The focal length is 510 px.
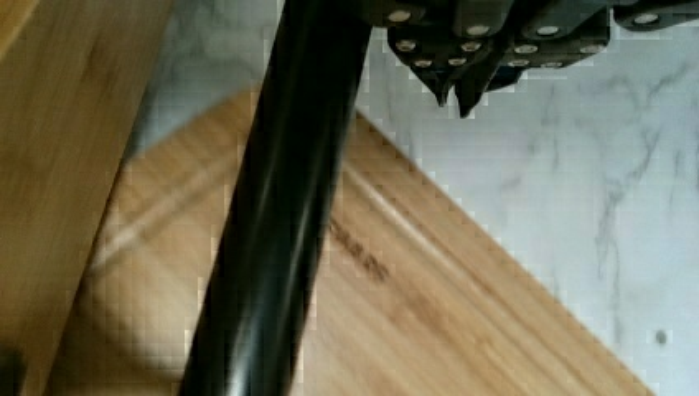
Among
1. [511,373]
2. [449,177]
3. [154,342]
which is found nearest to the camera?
[154,342]

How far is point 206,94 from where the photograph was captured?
0.197 metres

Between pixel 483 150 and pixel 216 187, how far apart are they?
0.115m

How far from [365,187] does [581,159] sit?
111 millimetres

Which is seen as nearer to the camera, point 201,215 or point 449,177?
point 201,215

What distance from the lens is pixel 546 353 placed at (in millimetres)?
193

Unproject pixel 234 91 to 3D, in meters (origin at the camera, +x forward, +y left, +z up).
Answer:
(0.200, 0.048, 0.040)

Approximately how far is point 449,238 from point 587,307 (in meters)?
0.078

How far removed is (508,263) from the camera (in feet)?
0.644

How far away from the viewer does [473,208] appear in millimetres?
216

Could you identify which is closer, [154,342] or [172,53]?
[154,342]

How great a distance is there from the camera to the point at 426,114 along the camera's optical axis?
219mm

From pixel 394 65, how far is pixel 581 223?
10.8 centimetres

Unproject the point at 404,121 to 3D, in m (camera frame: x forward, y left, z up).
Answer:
(0.215, -0.020, 0.030)

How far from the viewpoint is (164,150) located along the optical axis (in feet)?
0.565

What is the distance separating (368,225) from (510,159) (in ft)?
0.261

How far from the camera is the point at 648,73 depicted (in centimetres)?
25.1

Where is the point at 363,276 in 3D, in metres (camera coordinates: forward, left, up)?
(0.181, -0.002, -0.030)

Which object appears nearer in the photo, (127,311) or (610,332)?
(127,311)

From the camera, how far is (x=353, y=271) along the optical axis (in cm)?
18.0

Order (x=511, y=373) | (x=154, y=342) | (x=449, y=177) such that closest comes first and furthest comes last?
(x=154, y=342) < (x=511, y=373) < (x=449, y=177)

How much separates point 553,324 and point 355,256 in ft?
0.270

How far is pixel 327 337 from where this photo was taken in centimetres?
17.4
